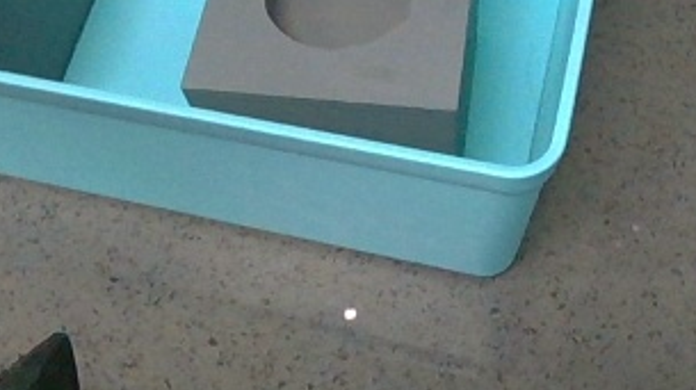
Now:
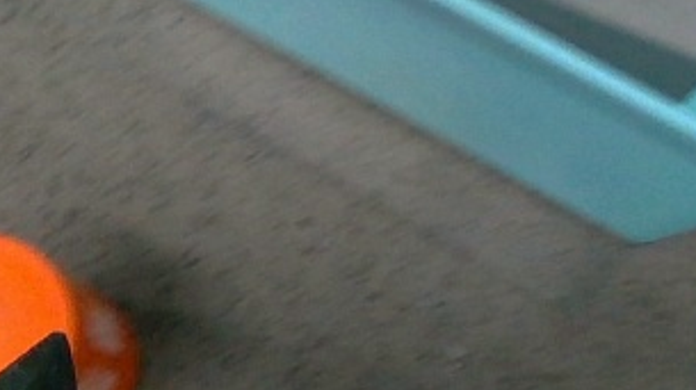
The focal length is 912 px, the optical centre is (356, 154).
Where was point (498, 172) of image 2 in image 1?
[362, 254]
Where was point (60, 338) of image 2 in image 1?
on the gripper
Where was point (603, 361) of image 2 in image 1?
[487, 383]
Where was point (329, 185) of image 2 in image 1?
[226, 305]
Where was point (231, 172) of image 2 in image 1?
[144, 318]
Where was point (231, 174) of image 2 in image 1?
[144, 319]
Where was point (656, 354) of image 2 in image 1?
[531, 365]
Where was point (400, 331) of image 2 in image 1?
out of view
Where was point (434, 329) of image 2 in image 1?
out of view
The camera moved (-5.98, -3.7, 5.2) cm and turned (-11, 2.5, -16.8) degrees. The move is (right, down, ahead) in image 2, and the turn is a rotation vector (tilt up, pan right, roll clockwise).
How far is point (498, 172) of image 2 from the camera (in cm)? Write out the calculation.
Same point in image 1: (362, 254)
Lens distortion: small
Corrected for the turn = (362, 254) rotated by (11, -2.5, 16.8) degrees = (319, 72)
Shift in x = 319 − 498 = -179 px
Pixels from centre = 319 − 356 = -37 px
Depth = (focal length × move right − pixels from centre × move ahead) / shift = (912 × (-5.98) − (-37) × 5.2) / (-179) = (-5453.76 − (-192.4)) / (-179) = -5261.36 / (-179) = 29.4 cm
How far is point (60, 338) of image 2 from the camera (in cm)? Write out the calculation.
Same point in image 1: it moves with the camera, so can't triangulate
Depth by eye ≈ 9.9 cm
